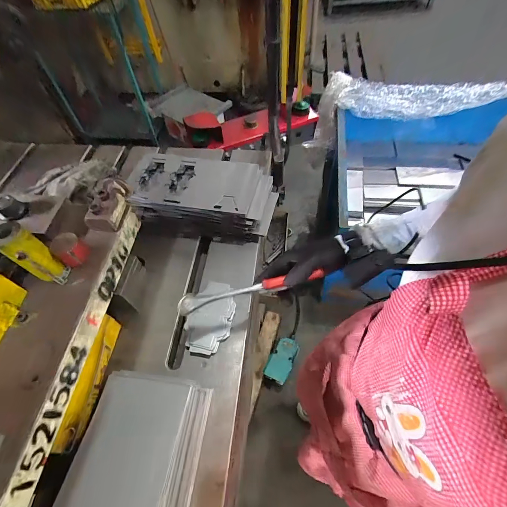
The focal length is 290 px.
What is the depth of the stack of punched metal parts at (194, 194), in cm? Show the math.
Edge pixels: (127, 184), (277, 200)
Physical span ≈ 32.6 cm
Span in pixels = sqrt((277 - 127)^2 + (200 - 184)^2) = 151 px
Distance from the camera = focal length * physical span / span in pixels = 290 * 32.6 / 151 = 62.6 cm
